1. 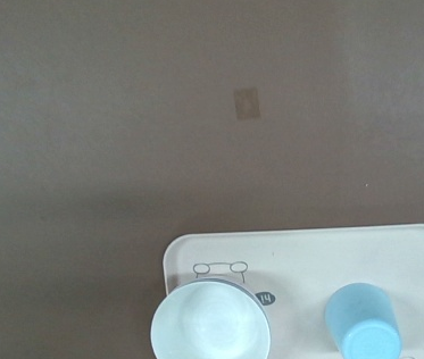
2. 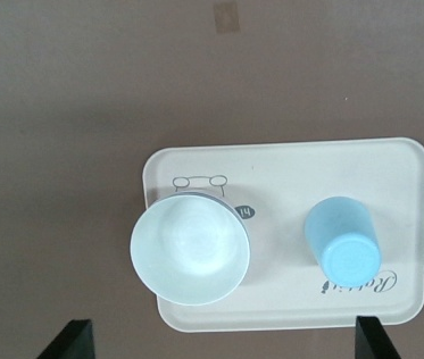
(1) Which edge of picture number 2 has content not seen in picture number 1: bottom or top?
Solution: bottom
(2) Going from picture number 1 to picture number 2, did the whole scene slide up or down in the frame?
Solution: up
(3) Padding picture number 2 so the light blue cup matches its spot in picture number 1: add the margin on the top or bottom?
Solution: top
